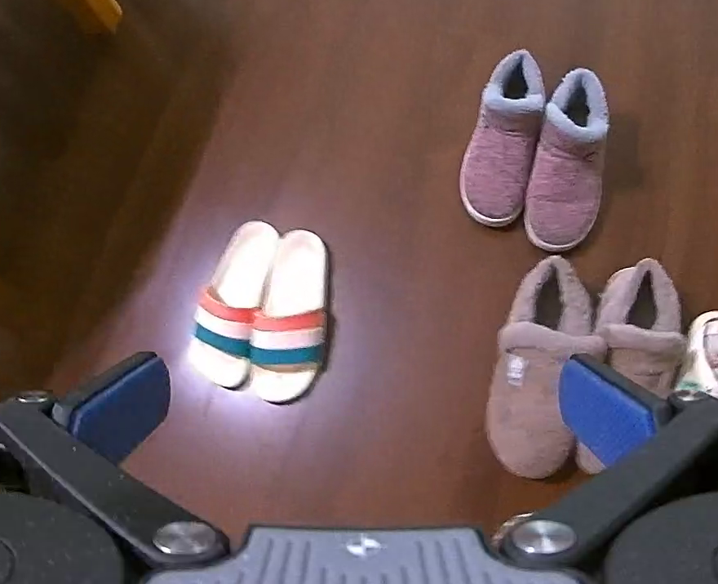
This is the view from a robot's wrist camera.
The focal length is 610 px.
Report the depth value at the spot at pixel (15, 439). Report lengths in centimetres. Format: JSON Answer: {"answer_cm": 8.3}
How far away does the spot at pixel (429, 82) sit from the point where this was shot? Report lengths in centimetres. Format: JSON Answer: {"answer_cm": 92.7}
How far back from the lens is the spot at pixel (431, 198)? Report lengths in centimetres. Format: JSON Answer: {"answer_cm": 87.6}
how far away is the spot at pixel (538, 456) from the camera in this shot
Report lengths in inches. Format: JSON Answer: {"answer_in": 27.9}
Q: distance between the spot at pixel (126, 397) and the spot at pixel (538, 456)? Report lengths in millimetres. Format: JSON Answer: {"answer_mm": 674}
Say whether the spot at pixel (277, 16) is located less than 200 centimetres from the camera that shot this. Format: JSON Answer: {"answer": true}
